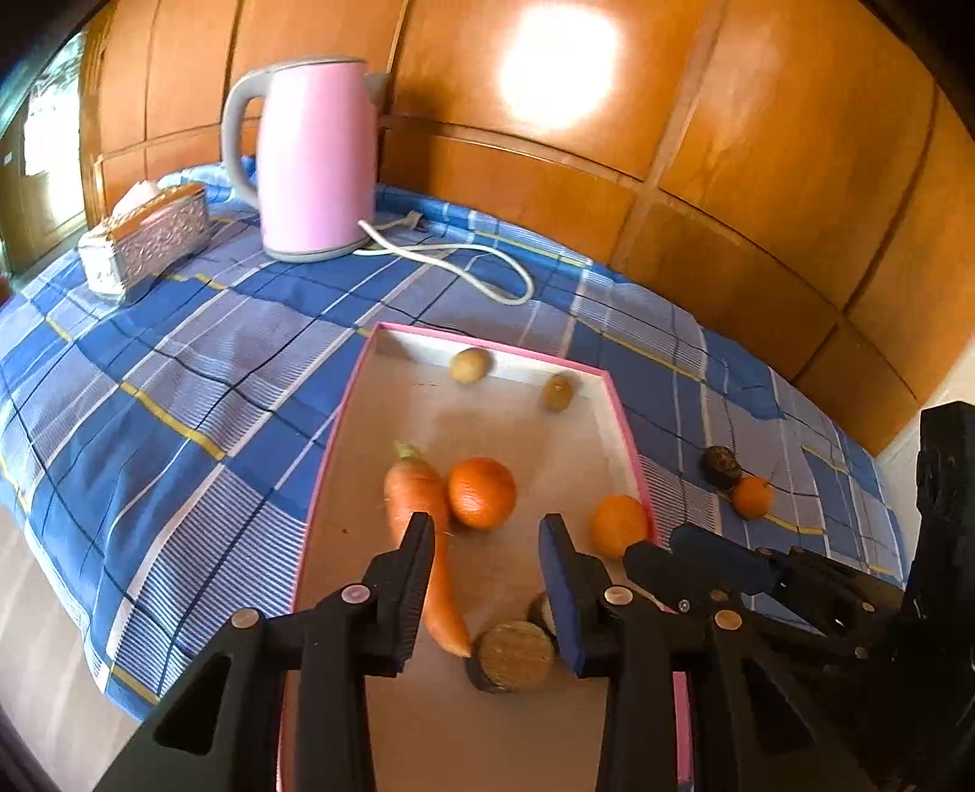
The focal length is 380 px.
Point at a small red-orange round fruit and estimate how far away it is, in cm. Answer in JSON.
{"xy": [482, 490], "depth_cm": 18.6}
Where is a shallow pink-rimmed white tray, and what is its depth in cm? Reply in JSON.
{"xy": [442, 732], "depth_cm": 12.9}
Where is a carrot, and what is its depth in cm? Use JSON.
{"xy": [414, 488], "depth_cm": 18.1}
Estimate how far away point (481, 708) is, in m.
0.141
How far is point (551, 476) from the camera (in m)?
0.244
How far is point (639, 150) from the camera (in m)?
0.354
